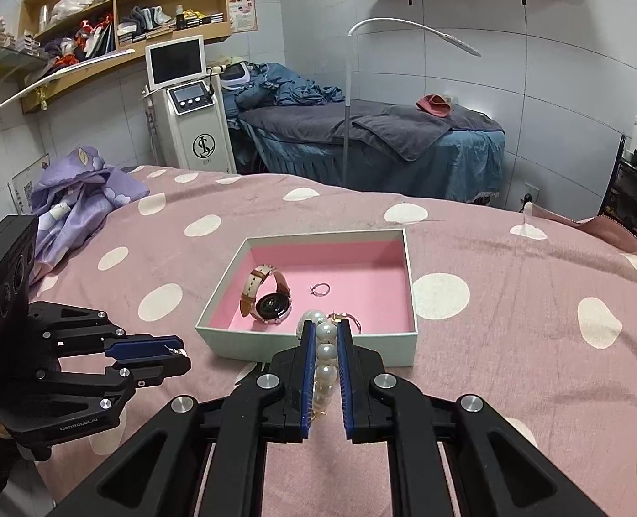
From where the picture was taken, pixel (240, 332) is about 23 cm away.
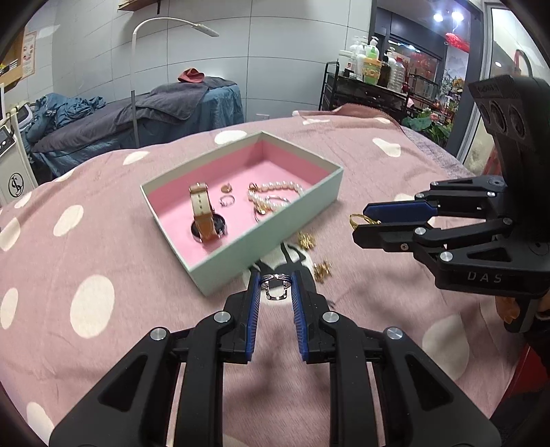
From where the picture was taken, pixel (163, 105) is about 64 cm away.
